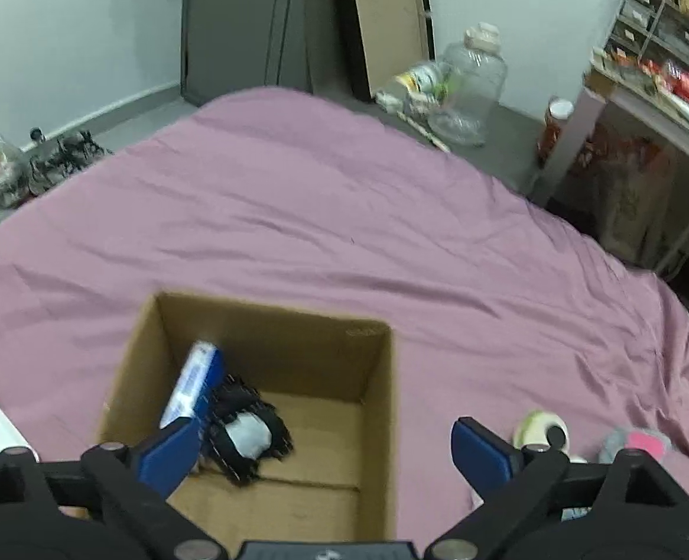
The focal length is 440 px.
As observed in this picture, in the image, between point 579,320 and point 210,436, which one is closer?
point 210,436

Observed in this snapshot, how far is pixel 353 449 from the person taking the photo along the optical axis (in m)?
0.285

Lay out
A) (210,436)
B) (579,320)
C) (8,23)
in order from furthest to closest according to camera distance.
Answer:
1. (8,23)
2. (579,320)
3. (210,436)

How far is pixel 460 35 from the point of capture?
3.062ft

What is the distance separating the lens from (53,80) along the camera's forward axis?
3.458 ft

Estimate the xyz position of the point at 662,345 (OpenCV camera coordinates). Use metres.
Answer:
(0.399, 0.071, 0.440)

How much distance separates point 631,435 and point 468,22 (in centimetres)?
97.1

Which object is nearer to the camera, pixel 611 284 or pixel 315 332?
pixel 315 332

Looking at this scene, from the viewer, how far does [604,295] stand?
0.471 meters

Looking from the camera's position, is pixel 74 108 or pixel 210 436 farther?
pixel 74 108

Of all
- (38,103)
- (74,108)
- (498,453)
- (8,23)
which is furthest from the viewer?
(74,108)

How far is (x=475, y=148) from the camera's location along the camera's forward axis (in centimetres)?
73.1

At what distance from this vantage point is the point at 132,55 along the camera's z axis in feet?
4.162

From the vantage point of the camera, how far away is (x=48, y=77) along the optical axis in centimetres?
103.2

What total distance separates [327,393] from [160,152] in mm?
394

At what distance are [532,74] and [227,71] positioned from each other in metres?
1.019

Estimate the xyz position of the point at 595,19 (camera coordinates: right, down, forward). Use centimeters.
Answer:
(55.4, -58.6, 72.6)

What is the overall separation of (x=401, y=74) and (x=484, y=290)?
621mm

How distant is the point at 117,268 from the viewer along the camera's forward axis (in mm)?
376

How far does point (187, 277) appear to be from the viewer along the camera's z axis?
384mm

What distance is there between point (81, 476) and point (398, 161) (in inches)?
21.78

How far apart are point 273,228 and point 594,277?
15.32 inches

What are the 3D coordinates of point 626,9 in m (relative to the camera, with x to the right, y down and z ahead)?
(0.519, -0.511, 0.570)
